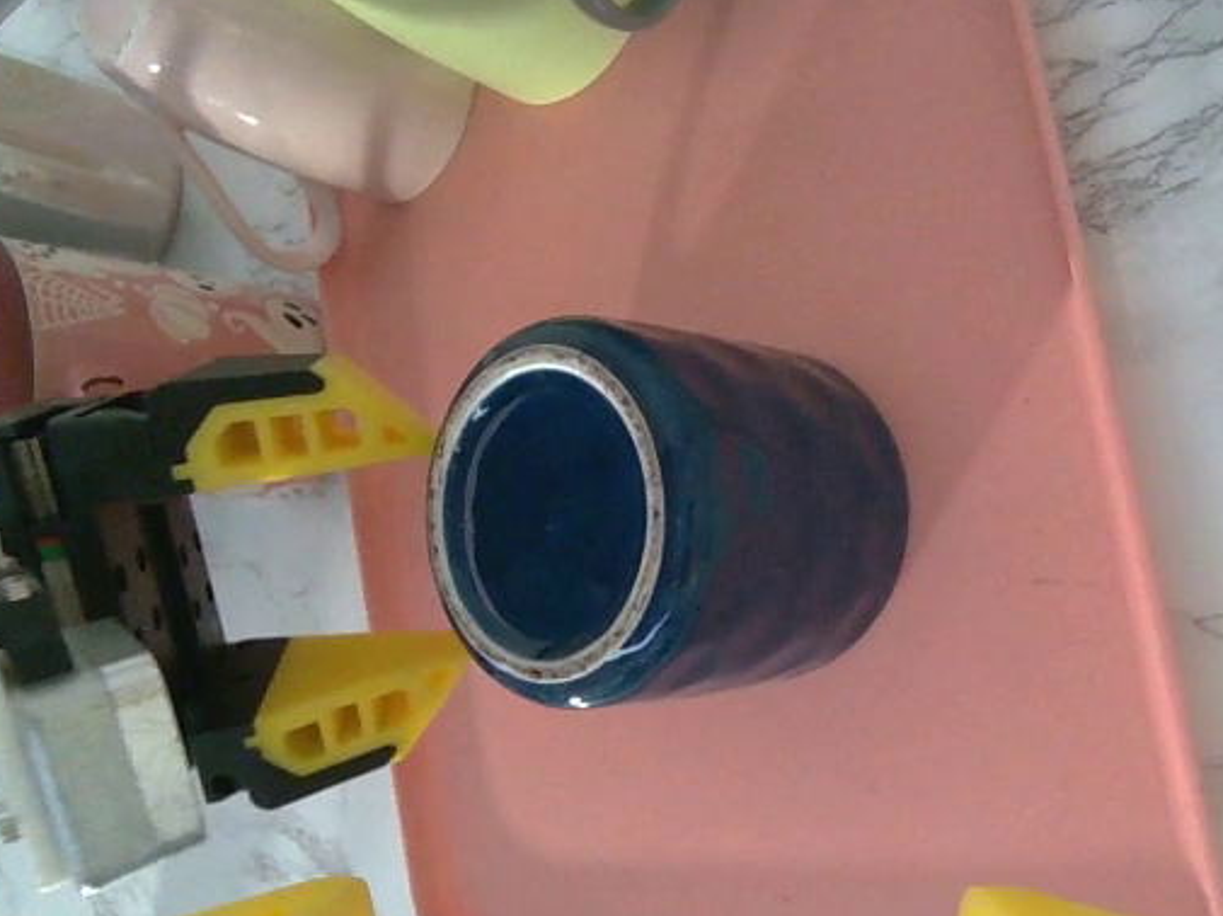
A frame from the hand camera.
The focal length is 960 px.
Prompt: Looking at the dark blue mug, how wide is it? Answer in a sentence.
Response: The dark blue mug has a width of 7.3 cm.

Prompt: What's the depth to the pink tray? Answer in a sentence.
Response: The range from the camera to the pink tray is 24.8 cm.

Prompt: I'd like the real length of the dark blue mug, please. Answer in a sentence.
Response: At full length, the dark blue mug measures close to 11.4 cm.

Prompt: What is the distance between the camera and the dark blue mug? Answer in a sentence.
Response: The z-distance from the camera to the dark blue mug is 17.7 cm.

